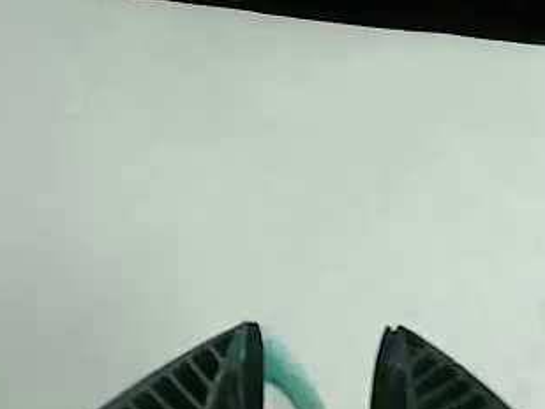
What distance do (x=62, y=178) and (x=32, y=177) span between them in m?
0.016

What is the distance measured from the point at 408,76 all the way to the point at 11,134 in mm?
212

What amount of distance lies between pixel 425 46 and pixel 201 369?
0.338 m

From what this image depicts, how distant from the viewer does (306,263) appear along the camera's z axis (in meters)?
0.375

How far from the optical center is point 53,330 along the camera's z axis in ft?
1.212

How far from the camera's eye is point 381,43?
0.435 metres

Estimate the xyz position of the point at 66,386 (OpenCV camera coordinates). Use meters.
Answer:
(-0.091, 0.081, 0.356)

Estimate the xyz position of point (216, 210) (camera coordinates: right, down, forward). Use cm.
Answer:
(-2.8, 0.3, 39.3)

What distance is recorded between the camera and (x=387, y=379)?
124mm

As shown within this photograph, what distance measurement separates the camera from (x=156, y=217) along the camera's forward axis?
394 millimetres

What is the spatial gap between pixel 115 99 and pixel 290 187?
0.362 ft

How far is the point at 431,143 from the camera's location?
0.401 m

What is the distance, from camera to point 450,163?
15.53 inches

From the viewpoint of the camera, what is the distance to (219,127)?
1.367 feet

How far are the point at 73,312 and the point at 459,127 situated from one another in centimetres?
21.1

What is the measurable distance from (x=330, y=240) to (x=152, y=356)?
0.324ft

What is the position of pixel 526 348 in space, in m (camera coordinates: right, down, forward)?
(0.112, 0.063, 0.345)

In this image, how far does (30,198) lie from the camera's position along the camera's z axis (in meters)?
0.405
